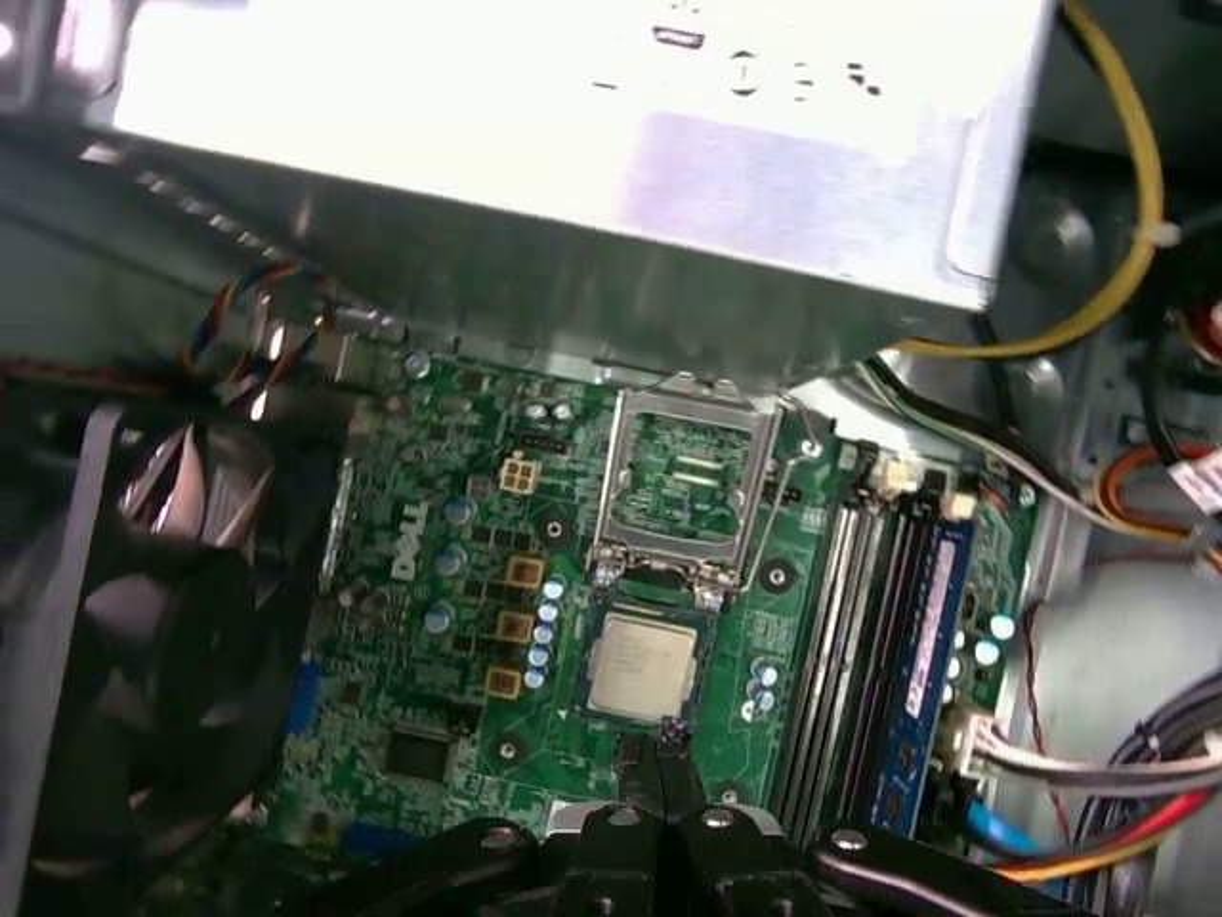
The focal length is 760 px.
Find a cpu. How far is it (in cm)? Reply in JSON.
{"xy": [640, 665], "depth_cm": 24.5}
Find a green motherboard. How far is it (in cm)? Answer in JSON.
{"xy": [449, 633], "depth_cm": 25.0}
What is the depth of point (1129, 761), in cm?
20.3
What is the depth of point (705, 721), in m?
0.250
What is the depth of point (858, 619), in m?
0.246
